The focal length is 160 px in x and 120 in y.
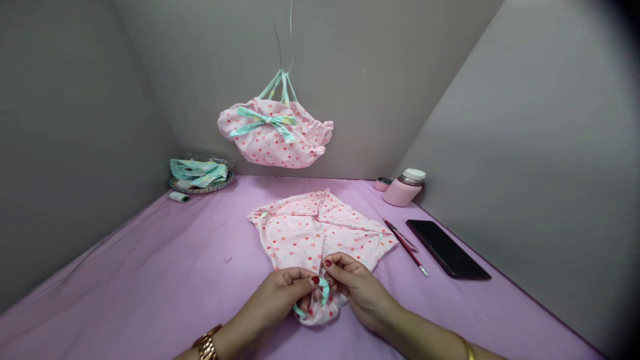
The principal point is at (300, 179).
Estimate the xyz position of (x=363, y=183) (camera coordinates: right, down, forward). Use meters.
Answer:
(0.254, 0.019, 0.632)

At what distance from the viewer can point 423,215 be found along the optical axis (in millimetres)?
466

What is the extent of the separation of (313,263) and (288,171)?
424 mm

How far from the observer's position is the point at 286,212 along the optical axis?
0.409 m

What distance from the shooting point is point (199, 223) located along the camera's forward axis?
14.40 inches

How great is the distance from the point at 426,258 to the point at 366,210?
18.5 centimetres

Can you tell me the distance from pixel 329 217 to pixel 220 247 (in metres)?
0.258

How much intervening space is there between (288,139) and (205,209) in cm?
32.4

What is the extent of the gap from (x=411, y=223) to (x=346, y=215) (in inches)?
7.11

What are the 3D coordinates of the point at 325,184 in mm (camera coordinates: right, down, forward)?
(93, 20, 599)

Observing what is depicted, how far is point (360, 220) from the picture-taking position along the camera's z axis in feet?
1.314

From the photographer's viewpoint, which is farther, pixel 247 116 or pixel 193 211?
pixel 193 211

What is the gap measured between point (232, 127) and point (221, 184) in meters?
0.221

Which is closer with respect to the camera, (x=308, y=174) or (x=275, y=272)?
(x=275, y=272)

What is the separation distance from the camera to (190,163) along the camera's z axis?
45.3 cm

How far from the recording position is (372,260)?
0.301m

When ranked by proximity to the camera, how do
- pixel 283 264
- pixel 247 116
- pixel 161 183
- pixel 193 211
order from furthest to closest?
pixel 161 183
pixel 193 211
pixel 247 116
pixel 283 264

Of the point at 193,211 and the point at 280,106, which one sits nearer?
the point at 280,106

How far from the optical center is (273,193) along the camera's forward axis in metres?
0.507

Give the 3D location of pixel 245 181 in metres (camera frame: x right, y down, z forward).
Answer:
(-0.200, 0.006, 0.565)

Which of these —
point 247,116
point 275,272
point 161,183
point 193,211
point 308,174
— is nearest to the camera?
point 275,272

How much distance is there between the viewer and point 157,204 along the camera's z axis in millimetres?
417

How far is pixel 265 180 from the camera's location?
0.584 metres
